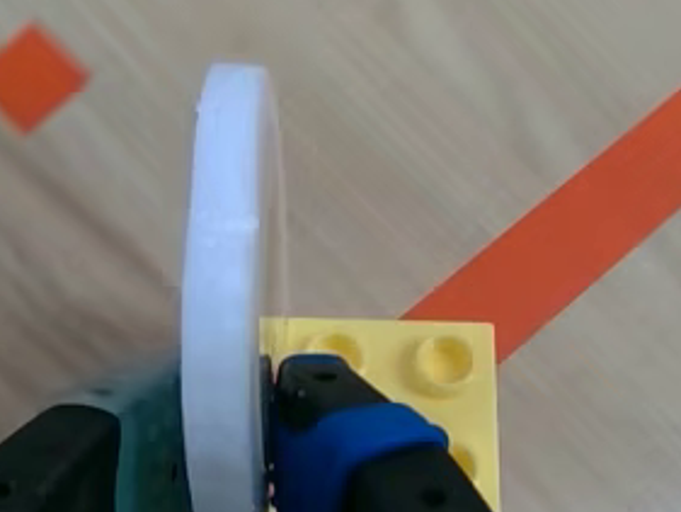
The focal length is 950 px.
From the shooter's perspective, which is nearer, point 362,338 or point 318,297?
point 362,338

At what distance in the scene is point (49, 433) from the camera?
9.9 cm

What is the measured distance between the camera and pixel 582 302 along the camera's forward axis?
0.189 meters

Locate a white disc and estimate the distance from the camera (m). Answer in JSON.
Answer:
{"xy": [233, 265], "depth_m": 0.094}

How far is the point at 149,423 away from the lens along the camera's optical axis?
111 millimetres

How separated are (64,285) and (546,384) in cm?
9.5

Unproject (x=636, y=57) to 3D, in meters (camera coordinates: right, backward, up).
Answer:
(0.064, -0.211, 0.043)

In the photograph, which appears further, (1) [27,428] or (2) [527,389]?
(2) [527,389]

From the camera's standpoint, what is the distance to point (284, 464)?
10.8 centimetres

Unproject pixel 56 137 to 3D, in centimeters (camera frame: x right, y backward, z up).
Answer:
(-5.8, -19.7, 2.4)

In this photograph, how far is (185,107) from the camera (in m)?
0.201

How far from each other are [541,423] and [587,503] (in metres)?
0.017

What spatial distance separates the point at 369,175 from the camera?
19.7 cm

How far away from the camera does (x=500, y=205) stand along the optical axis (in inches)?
7.71

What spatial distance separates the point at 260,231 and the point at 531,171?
0.370 feet

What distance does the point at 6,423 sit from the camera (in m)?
0.173

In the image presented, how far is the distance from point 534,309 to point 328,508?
100 millimetres

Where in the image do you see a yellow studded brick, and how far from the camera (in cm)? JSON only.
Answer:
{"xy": [430, 365], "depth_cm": 14.5}
